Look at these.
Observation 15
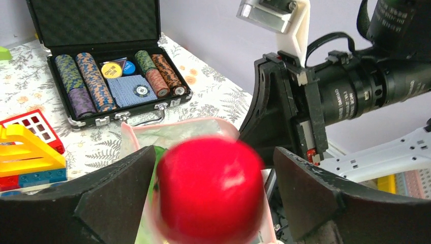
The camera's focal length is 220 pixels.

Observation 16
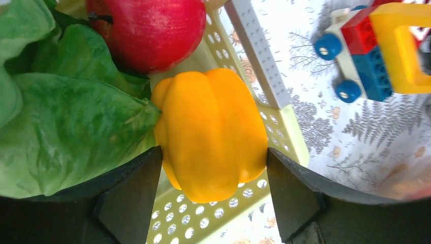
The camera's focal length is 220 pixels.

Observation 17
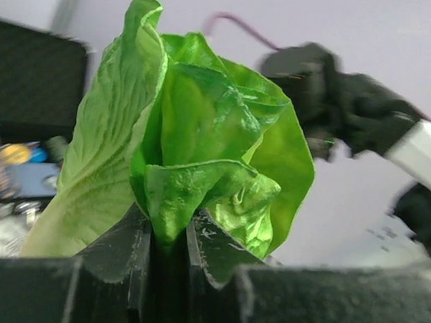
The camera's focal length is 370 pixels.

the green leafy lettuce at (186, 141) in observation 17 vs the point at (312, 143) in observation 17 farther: The point at (312, 143) in observation 17.
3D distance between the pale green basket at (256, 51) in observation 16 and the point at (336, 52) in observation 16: 0.138 m.
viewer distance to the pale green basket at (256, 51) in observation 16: 0.141 m.
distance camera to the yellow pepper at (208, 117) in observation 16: 0.131 m.
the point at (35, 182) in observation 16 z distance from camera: 0.111 m.
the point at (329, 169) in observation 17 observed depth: 0.847 m.
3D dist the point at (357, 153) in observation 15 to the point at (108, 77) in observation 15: 0.589 m.
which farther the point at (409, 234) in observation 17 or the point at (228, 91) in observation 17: The point at (409, 234) in observation 17.
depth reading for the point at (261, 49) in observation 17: 0.808 m.
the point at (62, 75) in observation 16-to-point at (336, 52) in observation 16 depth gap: 0.126 m.
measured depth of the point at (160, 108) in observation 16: 0.143 m.
